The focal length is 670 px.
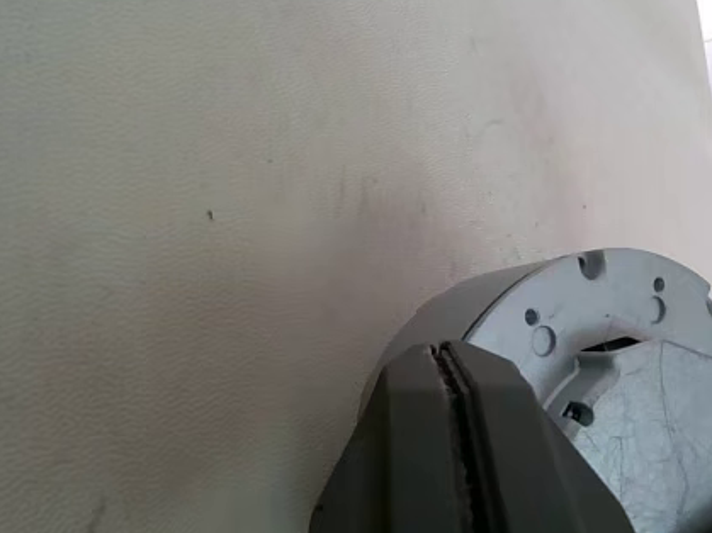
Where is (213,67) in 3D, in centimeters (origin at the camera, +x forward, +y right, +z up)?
(12.9, -2.7, 3.8)

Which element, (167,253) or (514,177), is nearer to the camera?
(167,253)

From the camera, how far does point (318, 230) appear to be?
0.468 ft

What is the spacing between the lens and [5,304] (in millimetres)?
91

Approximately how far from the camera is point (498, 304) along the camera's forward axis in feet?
0.346

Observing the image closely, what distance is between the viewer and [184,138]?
0.120 meters

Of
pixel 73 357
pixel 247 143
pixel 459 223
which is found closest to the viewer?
pixel 73 357

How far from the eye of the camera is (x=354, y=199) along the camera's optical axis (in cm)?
15.4

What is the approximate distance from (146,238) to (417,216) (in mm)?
80

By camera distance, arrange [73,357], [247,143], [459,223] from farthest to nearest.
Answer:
[459,223] > [247,143] > [73,357]

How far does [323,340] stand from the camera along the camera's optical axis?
0.136m

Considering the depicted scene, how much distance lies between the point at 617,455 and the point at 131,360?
0.254 feet

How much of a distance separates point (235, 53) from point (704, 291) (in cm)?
10.3

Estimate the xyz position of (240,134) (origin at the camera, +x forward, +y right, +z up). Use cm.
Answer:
(13.1, -2.2, 2.5)

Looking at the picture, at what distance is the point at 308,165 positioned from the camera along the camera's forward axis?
0.474ft

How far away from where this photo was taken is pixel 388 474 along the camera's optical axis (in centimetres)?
6.3

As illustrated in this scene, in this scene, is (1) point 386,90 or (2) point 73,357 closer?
(2) point 73,357

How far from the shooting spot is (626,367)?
0.108 metres

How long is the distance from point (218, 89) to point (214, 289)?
1.54 inches

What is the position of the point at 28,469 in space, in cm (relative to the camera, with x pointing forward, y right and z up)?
(8.8, -4.4, -2.7)

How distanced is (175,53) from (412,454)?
0.089m

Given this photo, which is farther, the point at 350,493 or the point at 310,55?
the point at 310,55

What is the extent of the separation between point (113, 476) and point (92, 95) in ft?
0.193
